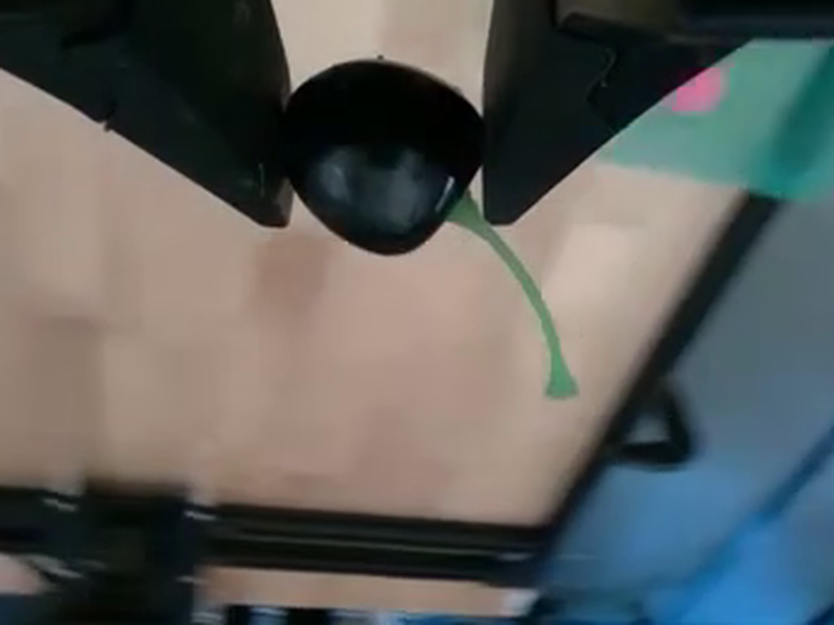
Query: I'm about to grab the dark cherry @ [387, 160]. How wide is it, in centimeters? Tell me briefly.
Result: My estimate is 2.5 cm.
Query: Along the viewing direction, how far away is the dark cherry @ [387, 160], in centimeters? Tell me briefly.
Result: It's 9.6 cm away.
